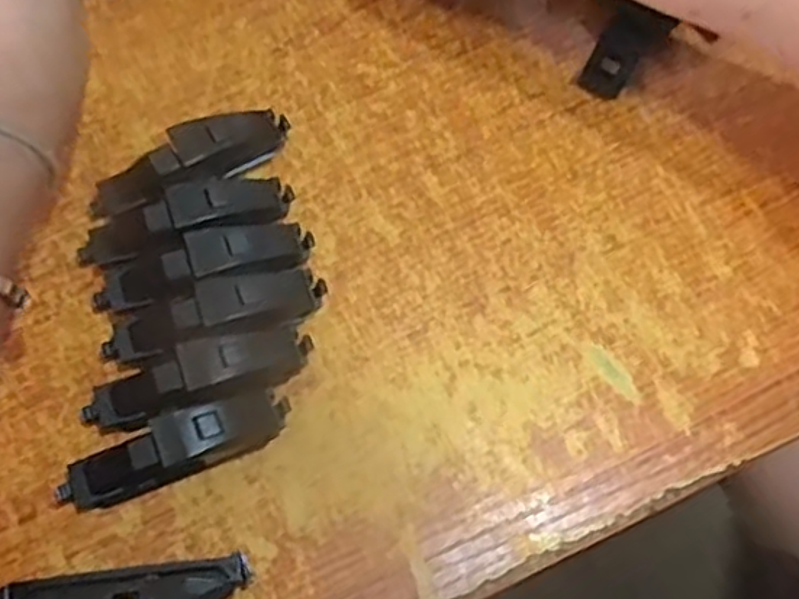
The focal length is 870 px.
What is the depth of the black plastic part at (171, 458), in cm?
30.2
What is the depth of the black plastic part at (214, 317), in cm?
31.8
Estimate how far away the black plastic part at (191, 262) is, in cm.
32.4
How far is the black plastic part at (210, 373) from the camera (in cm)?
31.0
